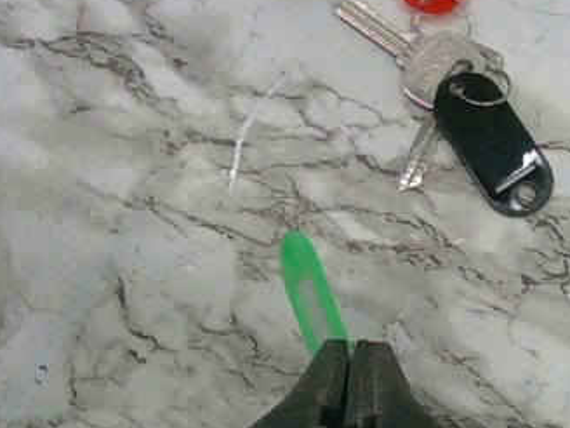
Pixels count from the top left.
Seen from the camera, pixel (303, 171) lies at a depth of 22.2 cm.
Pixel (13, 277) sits 23.6 cm from the camera.
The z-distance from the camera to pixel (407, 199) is 21.3 cm.
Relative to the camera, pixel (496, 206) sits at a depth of 20.4 cm.
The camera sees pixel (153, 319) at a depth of 22.3 cm.
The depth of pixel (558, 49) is 21.2 cm.
